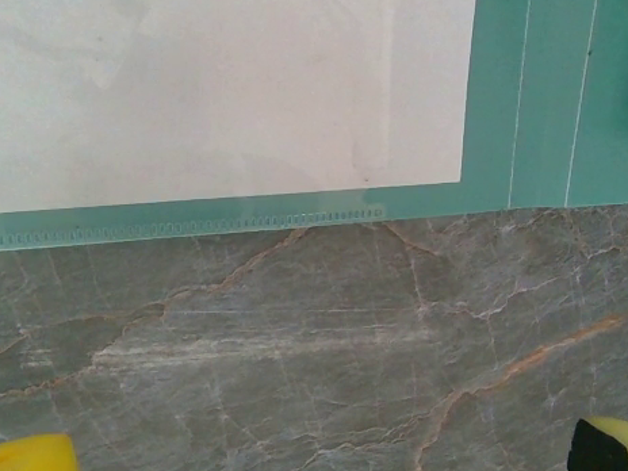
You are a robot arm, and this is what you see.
Input: So how much further back is the spot at x=265, y=414 than the spot at x=121, y=129, then? Answer in a sentence.
Output: The spot at x=265, y=414 is farther by 0.04 metres.
Input: Please give distance of the spot at x=121, y=129 from the spot at x=6, y=390. Tell me briefly.
Output: Straight line: 0.08 metres.
Input: camera to the spot at x=6, y=390 distance pls
Tell me briefly.
Output: Approximately 0.15 metres.
